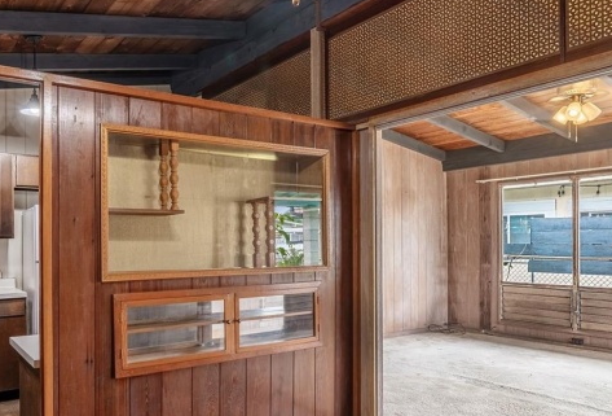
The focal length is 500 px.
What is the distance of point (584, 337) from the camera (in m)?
7.10

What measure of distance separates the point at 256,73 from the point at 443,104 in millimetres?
1963

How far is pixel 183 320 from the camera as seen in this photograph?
2787 millimetres

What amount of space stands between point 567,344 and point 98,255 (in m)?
6.76

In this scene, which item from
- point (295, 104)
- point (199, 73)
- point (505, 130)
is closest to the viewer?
point (295, 104)

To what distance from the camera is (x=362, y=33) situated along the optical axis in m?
3.52

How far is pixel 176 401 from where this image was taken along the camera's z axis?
2.70 meters

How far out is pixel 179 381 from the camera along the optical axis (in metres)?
2.72

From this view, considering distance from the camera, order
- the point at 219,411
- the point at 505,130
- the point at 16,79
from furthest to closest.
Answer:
the point at 505,130
the point at 219,411
the point at 16,79

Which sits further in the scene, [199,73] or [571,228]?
[571,228]

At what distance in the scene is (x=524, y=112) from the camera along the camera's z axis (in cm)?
635

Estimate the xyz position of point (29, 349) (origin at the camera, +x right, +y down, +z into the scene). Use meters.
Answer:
(-1.59, 0.81, 2.64)

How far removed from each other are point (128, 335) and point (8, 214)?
278cm

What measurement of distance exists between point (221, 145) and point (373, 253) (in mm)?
1303

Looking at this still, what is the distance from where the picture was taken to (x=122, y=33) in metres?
3.83

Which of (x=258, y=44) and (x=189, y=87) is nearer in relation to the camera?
(x=258, y=44)

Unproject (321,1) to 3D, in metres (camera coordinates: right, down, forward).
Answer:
(0.08, -1.45, 3.74)

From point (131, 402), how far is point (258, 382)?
0.83 m

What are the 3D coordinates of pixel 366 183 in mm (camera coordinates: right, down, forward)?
(400, -162, 3632)

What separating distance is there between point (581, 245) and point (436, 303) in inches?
84.7

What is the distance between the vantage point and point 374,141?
11.8 feet

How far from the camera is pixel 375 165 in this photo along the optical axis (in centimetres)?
361

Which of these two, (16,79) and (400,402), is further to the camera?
(400,402)
